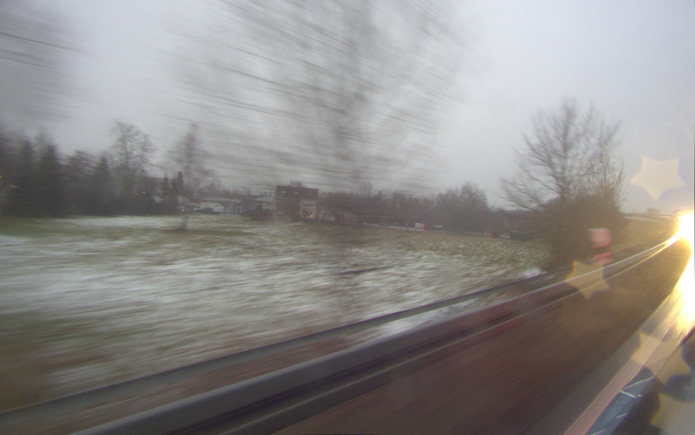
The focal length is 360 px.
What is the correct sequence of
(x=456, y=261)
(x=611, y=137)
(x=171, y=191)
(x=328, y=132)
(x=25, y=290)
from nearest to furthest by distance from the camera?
1. (x=328, y=132)
2. (x=171, y=191)
3. (x=25, y=290)
4. (x=611, y=137)
5. (x=456, y=261)

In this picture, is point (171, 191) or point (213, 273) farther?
point (213, 273)

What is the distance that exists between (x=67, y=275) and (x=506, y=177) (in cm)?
2243

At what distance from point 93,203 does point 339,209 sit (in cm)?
6595

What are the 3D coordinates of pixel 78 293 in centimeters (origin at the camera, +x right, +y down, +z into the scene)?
(-955, 277, 1297)

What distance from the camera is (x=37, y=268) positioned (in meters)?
16.1

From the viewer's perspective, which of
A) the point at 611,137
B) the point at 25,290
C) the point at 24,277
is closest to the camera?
the point at 25,290

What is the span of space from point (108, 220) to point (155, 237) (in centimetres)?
2188

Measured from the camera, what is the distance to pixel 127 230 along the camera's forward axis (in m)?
37.0

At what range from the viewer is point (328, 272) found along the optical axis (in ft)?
66.3

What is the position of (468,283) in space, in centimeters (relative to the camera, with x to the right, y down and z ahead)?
(658, 355, 1888)

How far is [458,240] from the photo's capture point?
195 feet

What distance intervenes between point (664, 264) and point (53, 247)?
30.1 metres

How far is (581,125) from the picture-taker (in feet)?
59.5

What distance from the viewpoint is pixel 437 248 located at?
4057cm

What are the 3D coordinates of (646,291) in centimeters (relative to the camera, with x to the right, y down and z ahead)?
(611, 151, 723)

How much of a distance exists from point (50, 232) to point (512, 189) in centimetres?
3544

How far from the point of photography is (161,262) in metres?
19.4

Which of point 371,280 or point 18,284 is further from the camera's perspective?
point 371,280

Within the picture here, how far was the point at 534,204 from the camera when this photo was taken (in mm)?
17355

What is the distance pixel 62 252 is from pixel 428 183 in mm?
22539

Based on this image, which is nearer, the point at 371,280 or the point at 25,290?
the point at 25,290

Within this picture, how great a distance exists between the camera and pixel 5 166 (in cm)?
795
